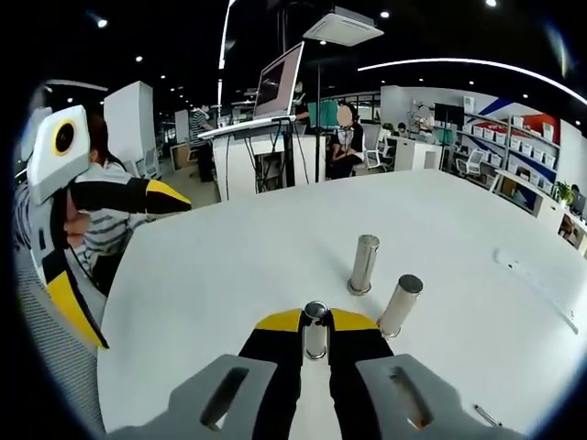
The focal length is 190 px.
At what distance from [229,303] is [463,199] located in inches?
25.27

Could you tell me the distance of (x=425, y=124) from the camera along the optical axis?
329.8 cm

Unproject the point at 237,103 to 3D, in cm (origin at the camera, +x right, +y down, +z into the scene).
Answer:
(-162.6, -287.6, 375.4)

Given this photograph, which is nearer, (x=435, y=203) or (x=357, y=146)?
(x=435, y=203)

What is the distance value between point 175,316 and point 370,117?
6111mm

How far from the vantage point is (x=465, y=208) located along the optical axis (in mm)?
386

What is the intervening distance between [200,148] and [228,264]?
3.537 metres

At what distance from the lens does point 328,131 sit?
1579 mm

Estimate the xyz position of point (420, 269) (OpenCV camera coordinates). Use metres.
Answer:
(0.149, 0.059, 0.215)

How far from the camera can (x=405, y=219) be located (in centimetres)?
33.3

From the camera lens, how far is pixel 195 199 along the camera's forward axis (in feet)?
7.915

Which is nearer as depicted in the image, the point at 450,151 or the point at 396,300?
the point at 396,300

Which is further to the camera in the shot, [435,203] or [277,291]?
[435,203]

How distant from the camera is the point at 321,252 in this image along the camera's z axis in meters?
0.255

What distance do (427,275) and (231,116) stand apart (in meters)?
4.546

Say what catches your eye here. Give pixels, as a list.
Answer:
- thin cotter pin [486, 415]

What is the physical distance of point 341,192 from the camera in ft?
1.476

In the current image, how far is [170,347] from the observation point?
12.1 cm
